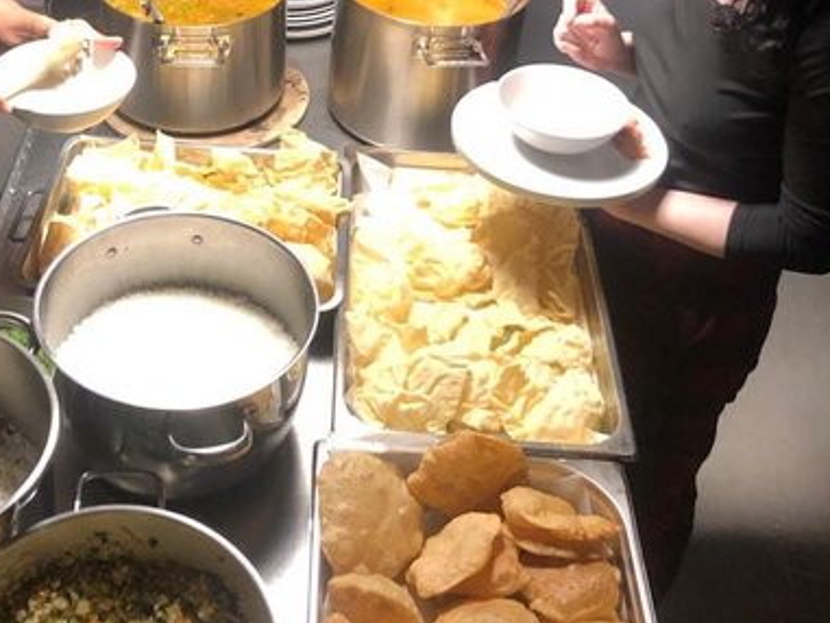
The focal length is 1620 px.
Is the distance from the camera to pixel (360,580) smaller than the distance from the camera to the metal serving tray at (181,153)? yep
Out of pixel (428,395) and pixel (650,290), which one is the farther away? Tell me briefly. Pixel (650,290), I'd say.
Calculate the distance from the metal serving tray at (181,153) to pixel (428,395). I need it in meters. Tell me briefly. 0.52 m
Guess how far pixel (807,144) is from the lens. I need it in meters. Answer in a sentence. It's 1.90 m away.
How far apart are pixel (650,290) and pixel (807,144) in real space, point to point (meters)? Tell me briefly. Somewhere around 0.41 m.
